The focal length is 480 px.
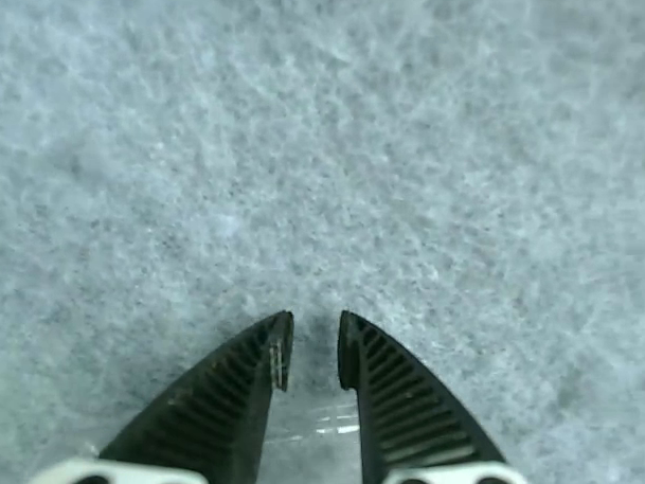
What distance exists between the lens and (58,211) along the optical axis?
118 millimetres

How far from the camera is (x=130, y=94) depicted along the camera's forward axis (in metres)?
0.111

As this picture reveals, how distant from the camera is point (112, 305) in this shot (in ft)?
0.412

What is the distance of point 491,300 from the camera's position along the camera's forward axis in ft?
0.410

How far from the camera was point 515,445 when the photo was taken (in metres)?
0.137

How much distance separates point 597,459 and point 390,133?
113mm

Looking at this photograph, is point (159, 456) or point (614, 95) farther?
point (614, 95)

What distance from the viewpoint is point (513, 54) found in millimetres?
108

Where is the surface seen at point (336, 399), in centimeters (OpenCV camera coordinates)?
(0.4, 4.4, 13.3)

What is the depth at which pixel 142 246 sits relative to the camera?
0.397ft

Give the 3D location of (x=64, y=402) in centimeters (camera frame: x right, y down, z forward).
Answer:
(-7.1, 4.4, 13.3)

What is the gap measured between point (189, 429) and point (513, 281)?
85 millimetres

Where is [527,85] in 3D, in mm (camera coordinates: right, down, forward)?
(47, -36, 110)

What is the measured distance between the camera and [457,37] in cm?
10.7

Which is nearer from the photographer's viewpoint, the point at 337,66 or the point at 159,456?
the point at 159,456

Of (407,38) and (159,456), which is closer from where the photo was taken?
(159,456)

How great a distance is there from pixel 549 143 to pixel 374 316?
61 millimetres

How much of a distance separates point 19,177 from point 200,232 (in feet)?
0.145

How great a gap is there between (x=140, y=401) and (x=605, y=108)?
5.53 inches

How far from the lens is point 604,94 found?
110 millimetres

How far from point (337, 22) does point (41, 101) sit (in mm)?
70
